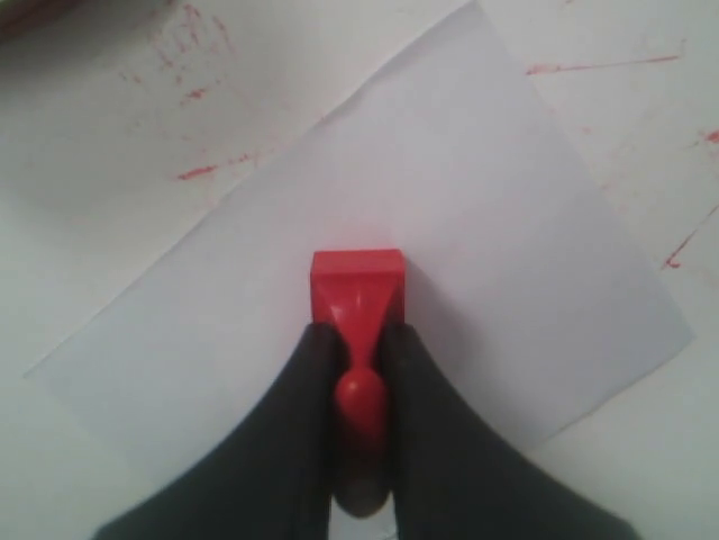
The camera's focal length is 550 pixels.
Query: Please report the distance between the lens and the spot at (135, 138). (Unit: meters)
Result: ~0.126 m
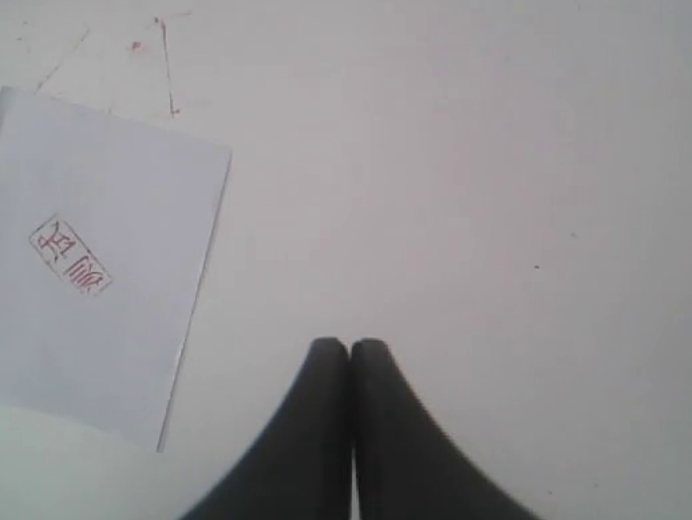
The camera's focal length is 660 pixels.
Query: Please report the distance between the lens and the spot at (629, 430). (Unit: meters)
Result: ~0.284 m
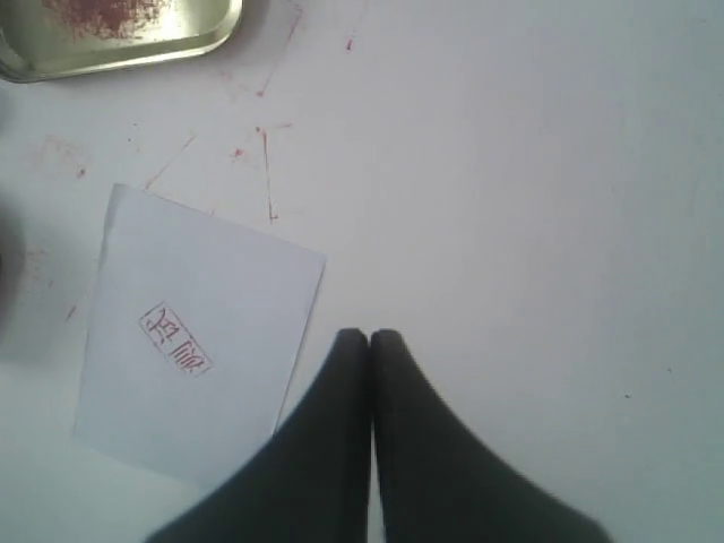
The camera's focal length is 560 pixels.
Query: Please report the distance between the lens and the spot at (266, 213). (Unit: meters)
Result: ~0.250 m
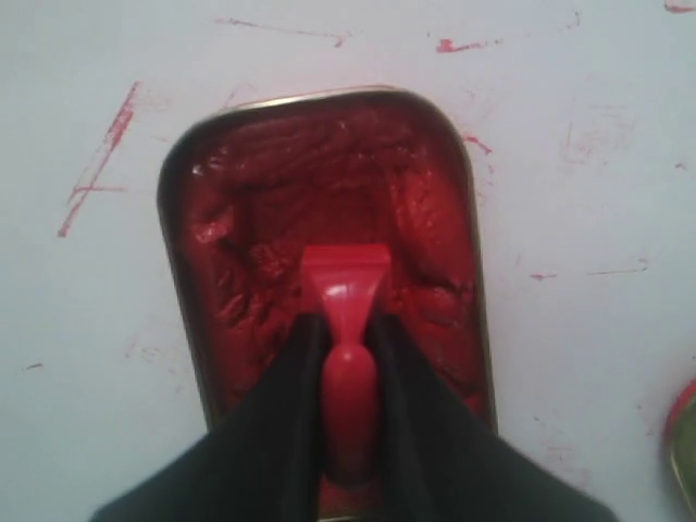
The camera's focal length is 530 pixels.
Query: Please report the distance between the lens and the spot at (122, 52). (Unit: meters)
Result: ~0.153 m
